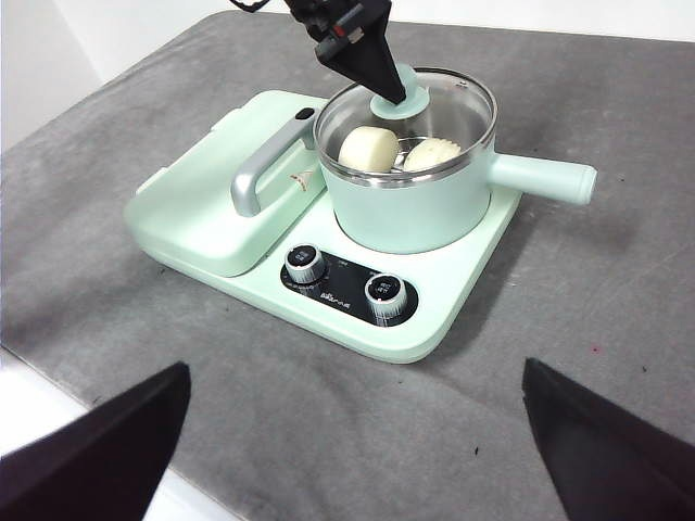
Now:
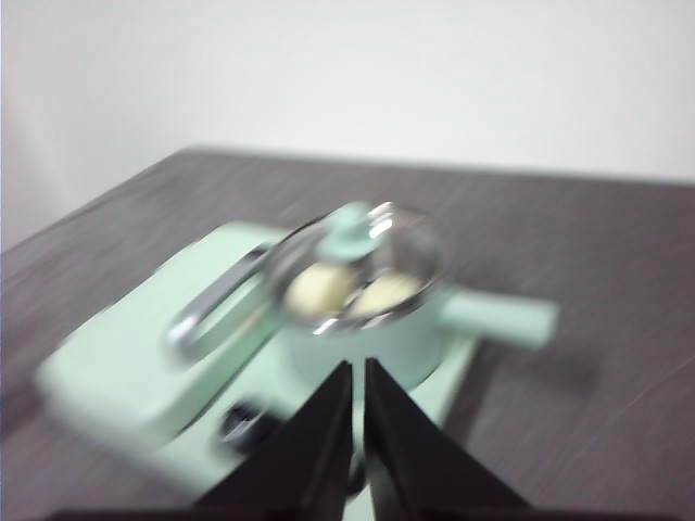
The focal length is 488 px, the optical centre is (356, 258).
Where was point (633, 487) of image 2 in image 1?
[653, 331]
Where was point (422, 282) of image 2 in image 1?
[468, 144]
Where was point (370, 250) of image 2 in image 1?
[419, 110]
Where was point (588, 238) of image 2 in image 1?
[643, 101]
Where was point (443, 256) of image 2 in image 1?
[494, 114]
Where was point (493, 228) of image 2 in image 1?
[544, 90]
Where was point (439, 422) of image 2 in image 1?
[477, 271]
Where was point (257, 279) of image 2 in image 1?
[308, 139]
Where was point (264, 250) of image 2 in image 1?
[314, 109]
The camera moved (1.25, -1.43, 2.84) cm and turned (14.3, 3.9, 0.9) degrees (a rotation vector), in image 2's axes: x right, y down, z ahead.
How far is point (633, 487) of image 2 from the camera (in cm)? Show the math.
Match in image 1: (653, 331)
Lens distortion: small
Corrected for the turn = (653, 331) rotated by (-14.3, -3.9, -0.9) degrees = (630, 453)
Parallax in y = 453 - 487 = -34 px
Pixels from centre = 453 - 258 = 195 px
Depth = (focal length × move down - pixels from centre × move ahead) / parallax = (488 × (-1.43) - 195 × 2.84) / (-34) = (-697.84 - 553.8) / (-34) = -1251.64 / (-34) = 36.8 cm
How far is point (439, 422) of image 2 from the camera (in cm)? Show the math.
Match in image 1: (477, 271)
Lens distortion: small
Corrected for the turn = (477, 271) rotated by (-14.3, -3.9, -0.9) degrees = (447, 394)
Parallax in y = 394 - 422 = -28 px
Pixels from centre = 394 - 258 = 136 px
Depth = (focal length × move down - pixels from centre × move ahead) / parallax = (488 × (-1.43) - 136 × 2.84) / (-28) = (-697.84 - 386.24) / (-28) = -1084.08 / (-28) = 38.7 cm
